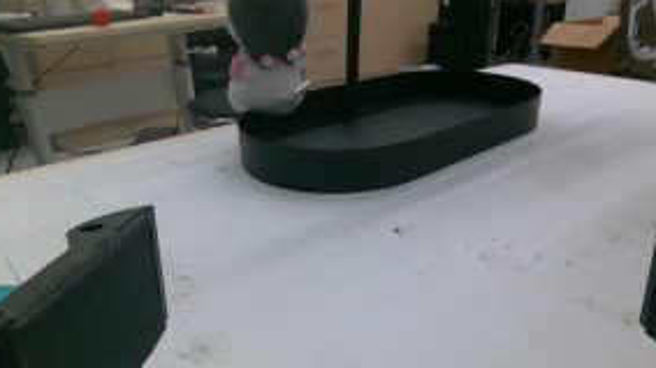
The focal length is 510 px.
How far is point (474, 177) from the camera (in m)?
0.35
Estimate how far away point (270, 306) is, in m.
0.22
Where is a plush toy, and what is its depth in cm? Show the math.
Position in the image: (267, 3)
Edge pixels: (230, 23), (307, 23)
Span in pixels = 307 - 230 = 77 px
Actual span ≈ 5.3 cm
Depth = focal length × actual span / span in pixels = 510 × 5.3 / 77 = 35.1 cm
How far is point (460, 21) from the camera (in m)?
2.10
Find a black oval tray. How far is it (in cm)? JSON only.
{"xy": [402, 123], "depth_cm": 46.8}
